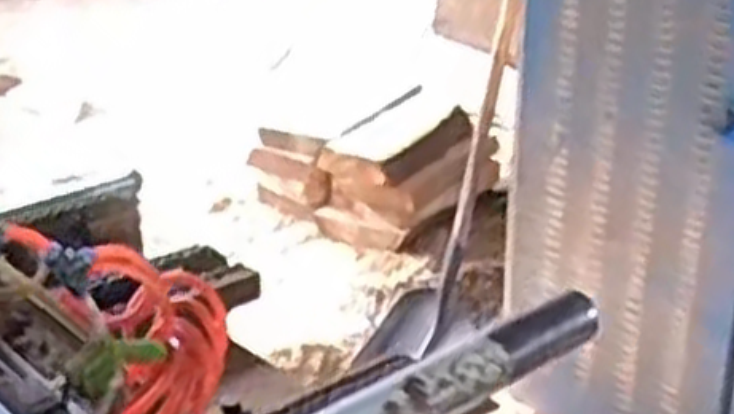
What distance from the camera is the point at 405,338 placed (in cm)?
281.1

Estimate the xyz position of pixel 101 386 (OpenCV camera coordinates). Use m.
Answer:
(-0.213, 0.143, 0.933)

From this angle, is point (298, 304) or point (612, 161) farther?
point (298, 304)

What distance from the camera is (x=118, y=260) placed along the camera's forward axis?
101.6 cm

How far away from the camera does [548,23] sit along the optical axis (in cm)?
208.4

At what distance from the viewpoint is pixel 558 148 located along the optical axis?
2.142 meters

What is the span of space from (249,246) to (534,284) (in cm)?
88.1

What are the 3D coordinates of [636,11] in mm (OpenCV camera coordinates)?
(440, -319, 1921)

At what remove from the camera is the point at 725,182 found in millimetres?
1938

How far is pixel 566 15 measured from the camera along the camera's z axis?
79.53 inches

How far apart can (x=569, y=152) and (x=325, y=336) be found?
0.888 m

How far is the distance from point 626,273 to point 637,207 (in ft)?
0.461

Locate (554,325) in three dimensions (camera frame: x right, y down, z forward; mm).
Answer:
(144, 91, 898)

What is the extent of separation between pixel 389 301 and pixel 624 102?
1047mm

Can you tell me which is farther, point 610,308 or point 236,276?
point 610,308

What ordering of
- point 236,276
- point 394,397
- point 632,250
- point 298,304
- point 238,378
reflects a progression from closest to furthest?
point 394,397
point 238,378
point 236,276
point 632,250
point 298,304

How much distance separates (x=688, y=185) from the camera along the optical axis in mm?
1986

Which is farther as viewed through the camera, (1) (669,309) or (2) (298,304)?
(2) (298,304)

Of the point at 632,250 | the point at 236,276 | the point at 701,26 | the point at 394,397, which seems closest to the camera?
the point at 394,397

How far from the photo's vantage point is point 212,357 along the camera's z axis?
1113 millimetres

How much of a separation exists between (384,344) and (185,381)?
5.612 feet

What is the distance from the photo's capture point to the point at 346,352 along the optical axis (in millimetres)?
2725

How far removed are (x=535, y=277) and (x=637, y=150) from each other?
0.391 m
